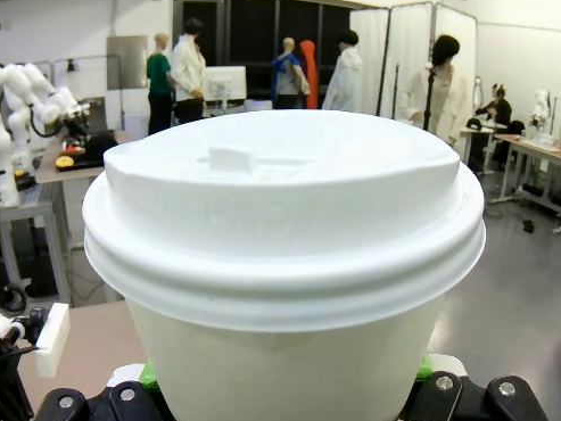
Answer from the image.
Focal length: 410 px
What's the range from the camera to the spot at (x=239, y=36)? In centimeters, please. 644.1
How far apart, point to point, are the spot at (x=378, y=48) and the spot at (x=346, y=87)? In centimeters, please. 185.0
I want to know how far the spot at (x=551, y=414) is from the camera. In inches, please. 62.9
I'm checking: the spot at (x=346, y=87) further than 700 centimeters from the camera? nope
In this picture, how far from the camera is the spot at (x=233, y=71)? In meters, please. 4.977
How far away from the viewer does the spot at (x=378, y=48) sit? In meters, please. 4.981
